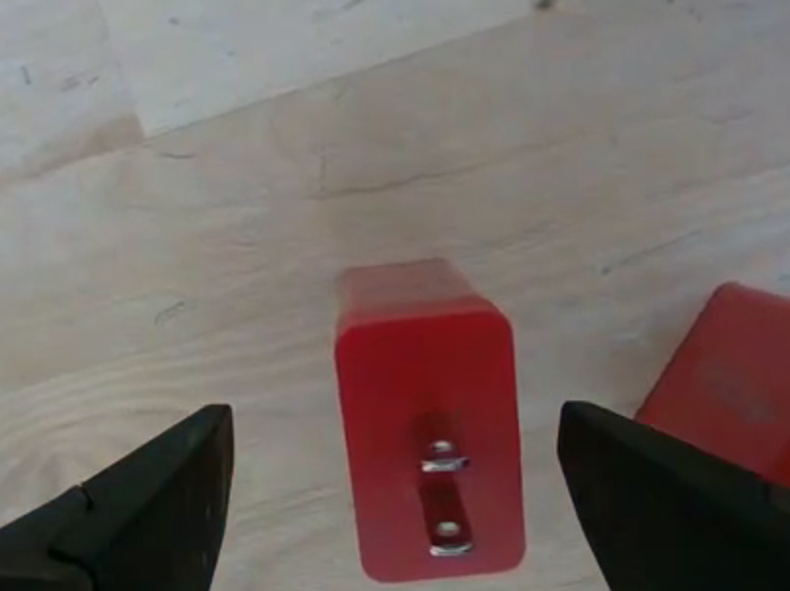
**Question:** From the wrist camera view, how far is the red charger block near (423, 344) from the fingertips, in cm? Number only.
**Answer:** 2.0

